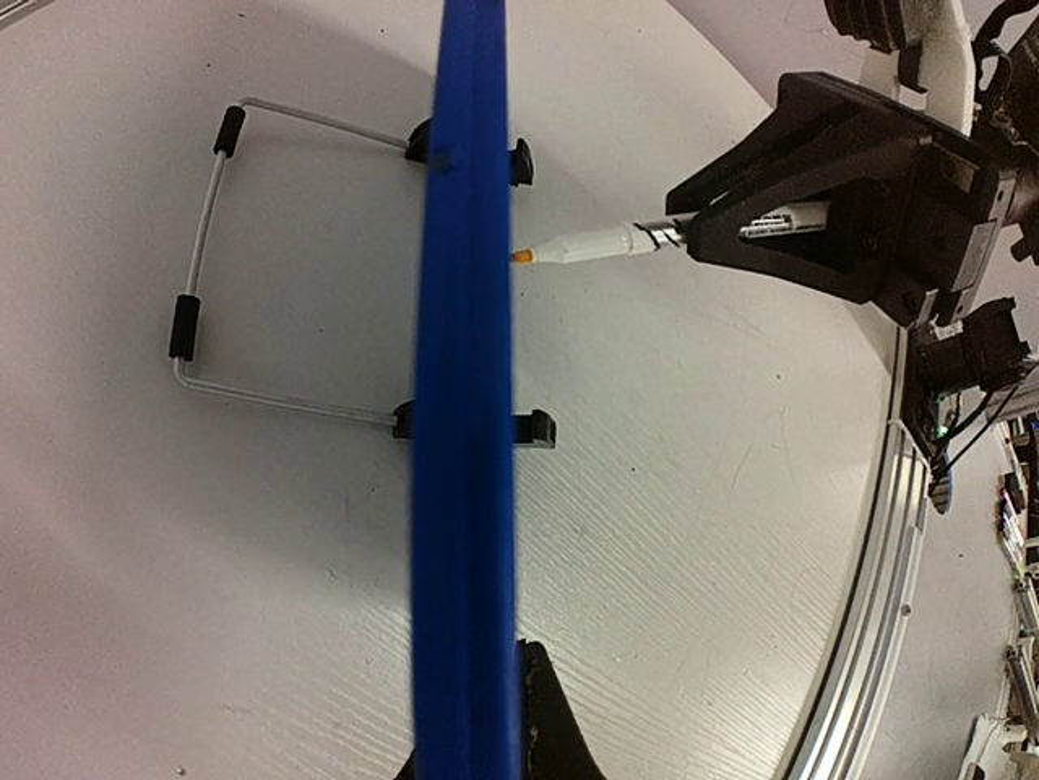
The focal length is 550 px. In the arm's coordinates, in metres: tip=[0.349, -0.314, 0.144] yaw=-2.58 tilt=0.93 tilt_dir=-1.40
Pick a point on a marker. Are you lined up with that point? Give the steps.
Marker: at (629, 239)
Where the gripper would land if lowered straight down: (355, 618)
Gap right in the image ≈ 0.039 m
Gap up in the image ≈ 0.108 m
Image right, in the arm's axes = (cos(yaw), sin(yaw)) = (cos(-2.58), sin(-2.58)) = (-0.846, -0.533)
Image up, in the arm's axes = (-sin(yaw), cos(yaw)) = (0.533, -0.846)
Move = gap right · image right + gap up · image up = 0.039 · (-0.846, -0.533) + 0.108 · (0.533, -0.846) = (0.025, -0.112) m
Goal = tip + move = (0.349, -0.314) + (0.025, -0.112) = (0.374, -0.426) m
Distance to move = √(0.025² + (-0.112)²) = 0.115 m
Lined up (within 0.02 m)? 0.115 ≥ 0.02, so no
